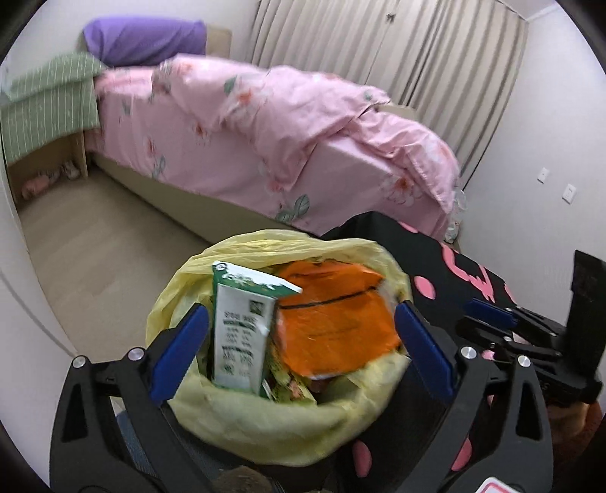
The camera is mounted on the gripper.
Question: I'd like the distance from the camera to the point at (130, 101).
Answer: About 26.3 inches from the camera.

Question: I'd like the distance from the camera to the point at (433, 160).
Answer: About 17.6 inches from the camera.

Question: I'd like the distance from the camera to the point at (169, 200).
Answer: About 33.8 inches from the camera.

Question: I'd like the distance from the camera to the point at (433, 231).
Answer: About 21.0 inches from the camera.

Question: I'd like the distance from the camera to the point at (148, 357).
Answer: About 2.5 inches from the camera.

